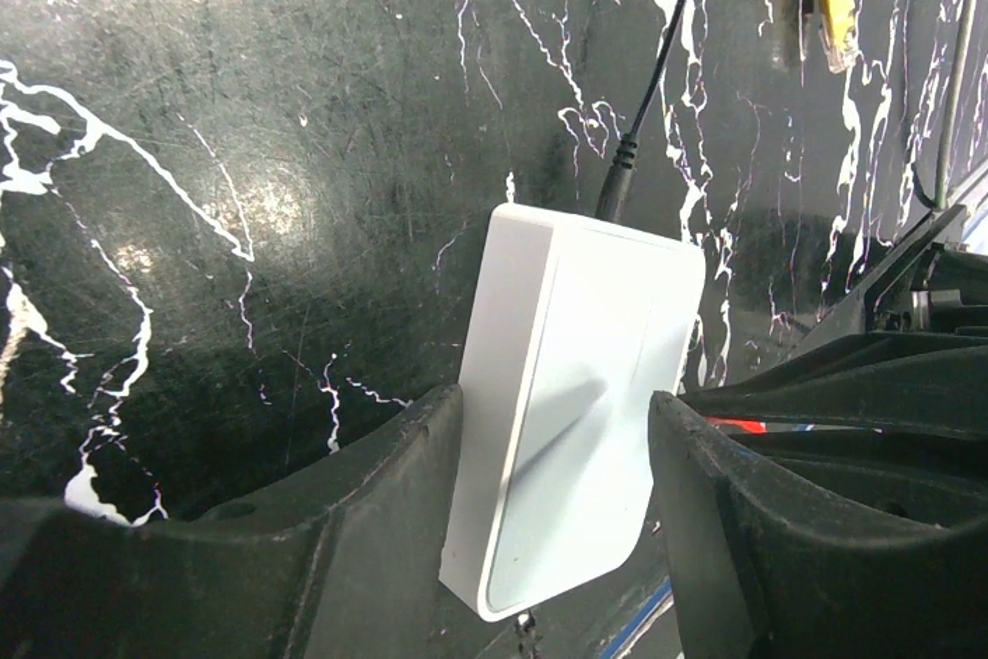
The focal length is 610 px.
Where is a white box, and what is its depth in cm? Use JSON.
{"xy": [589, 287], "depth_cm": 14.3}
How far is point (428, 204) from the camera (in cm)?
13.2
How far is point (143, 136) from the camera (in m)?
0.09
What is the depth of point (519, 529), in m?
0.15
